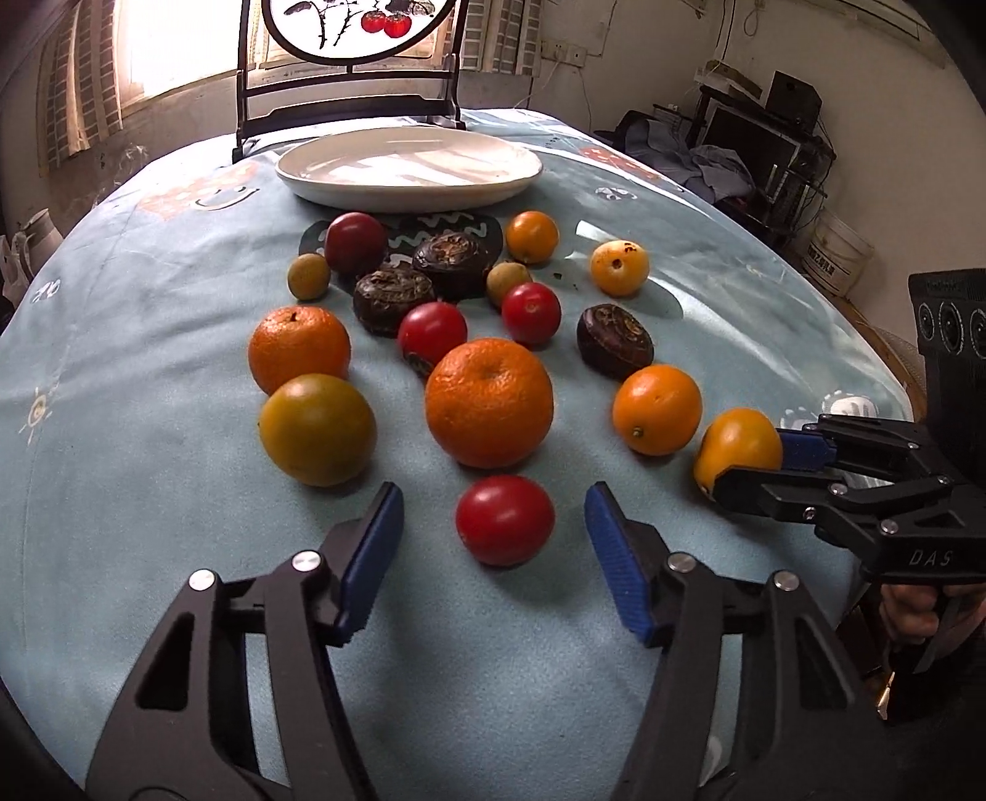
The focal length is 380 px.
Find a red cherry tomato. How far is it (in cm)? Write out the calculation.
Pixel: (532, 310)
Edges: (501, 313), (561, 313)
Size in the image = 561 − 501 = 60 px
Physical size ≈ 2.8 cm
Depth = focal length × physical size ÷ size in the image = 380 × 2.8 ÷ 60 = 17.7 cm
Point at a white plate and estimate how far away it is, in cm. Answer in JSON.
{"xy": [408, 168], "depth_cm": 33.5}
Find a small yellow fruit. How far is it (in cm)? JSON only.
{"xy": [309, 271], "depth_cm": 18.1}
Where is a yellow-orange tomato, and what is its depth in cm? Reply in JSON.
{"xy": [741, 437], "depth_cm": 12.1}
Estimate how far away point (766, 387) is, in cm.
18.8
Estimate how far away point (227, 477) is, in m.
0.116
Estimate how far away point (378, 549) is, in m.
0.090
